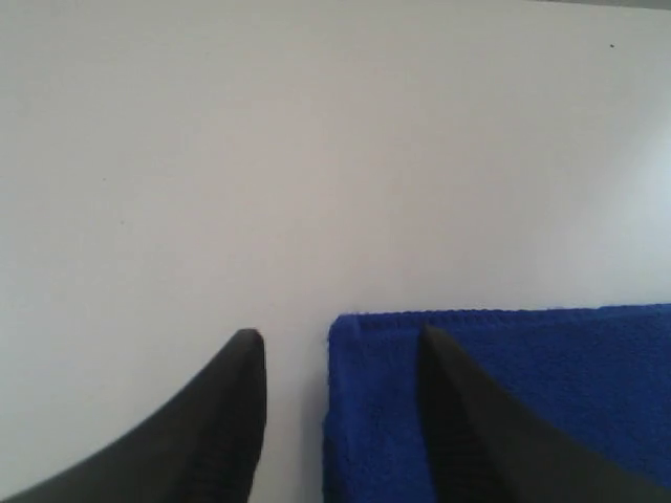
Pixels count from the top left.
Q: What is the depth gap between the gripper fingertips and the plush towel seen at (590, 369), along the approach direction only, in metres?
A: 0.051
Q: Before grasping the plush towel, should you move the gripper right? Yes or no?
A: yes
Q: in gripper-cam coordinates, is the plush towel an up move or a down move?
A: down
